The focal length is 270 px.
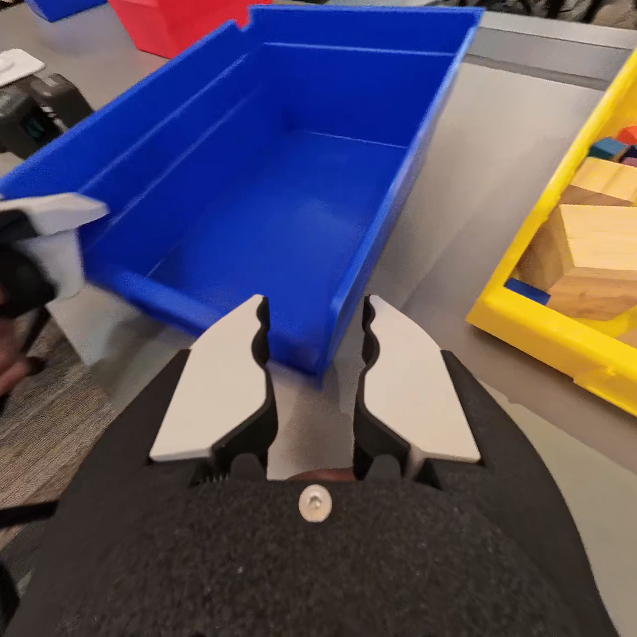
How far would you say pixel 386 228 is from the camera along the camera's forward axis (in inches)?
6.31

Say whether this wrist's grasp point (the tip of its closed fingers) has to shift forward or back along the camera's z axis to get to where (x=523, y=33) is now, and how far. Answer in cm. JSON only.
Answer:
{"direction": "forward", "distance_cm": 25.5}

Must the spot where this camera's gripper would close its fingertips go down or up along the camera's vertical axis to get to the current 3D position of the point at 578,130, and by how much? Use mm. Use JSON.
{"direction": "up", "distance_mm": 188}

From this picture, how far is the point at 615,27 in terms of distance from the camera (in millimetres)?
1788

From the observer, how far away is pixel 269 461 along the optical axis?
0.535ft

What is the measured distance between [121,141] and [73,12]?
44.73 inches

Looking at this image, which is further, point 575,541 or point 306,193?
point 306,193

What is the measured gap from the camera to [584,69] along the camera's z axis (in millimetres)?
336

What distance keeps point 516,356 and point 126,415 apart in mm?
212

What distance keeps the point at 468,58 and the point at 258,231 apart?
0.411 m

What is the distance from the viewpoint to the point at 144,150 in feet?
0.685

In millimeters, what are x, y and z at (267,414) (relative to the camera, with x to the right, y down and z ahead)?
(-14, 25, 71)

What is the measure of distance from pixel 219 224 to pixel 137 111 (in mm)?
97

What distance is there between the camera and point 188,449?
0.203 feet

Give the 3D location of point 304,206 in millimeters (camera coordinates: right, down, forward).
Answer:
(-14, -111, 266)

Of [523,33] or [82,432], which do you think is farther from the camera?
[82,432]

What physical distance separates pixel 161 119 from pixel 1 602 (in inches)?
13.56

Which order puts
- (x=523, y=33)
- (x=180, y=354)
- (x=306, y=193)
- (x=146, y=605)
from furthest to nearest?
(x=523, y=33) → (x=306, y=193) → (x=180, y=354) → (x=146, y=605)

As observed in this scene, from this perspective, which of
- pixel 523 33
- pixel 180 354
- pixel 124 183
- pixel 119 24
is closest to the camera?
pixel 180 354

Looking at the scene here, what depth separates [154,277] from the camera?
0.785ft

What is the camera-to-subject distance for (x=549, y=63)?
0.350 meters

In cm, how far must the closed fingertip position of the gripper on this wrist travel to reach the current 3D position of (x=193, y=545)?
11.2

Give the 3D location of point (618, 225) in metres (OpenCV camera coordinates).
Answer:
(0.174, -0.054, 0.155)

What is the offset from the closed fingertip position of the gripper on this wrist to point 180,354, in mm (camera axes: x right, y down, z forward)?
(-45, 22, -55)

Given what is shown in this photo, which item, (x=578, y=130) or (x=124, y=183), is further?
(x=578, y=130)

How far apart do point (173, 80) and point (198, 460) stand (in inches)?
11.12

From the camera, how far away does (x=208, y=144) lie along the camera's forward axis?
0.255m
